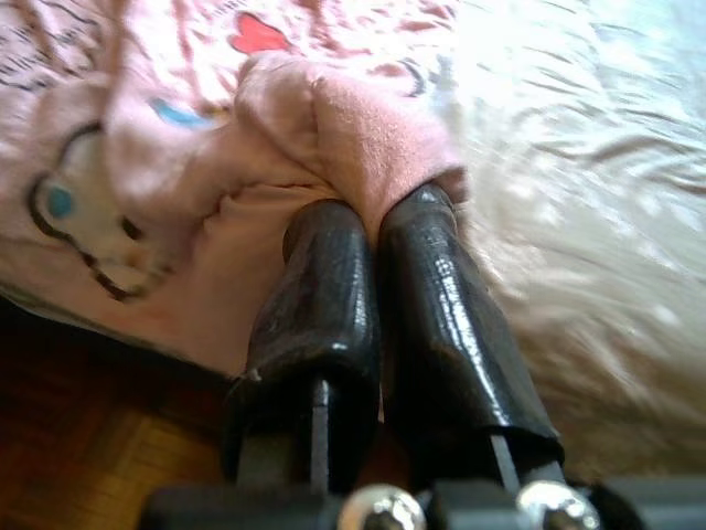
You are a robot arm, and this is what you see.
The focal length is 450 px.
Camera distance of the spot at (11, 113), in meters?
Looks like 0.371 meters.

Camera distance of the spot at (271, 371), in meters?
Looks like 0.079 meters.

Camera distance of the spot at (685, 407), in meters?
Looks like 0.427 meters.

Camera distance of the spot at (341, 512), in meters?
Looks like 0.052 meters.

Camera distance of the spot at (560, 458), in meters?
Looks like 0.076 meters.

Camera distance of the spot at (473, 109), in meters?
Looks like 0.591 meters.

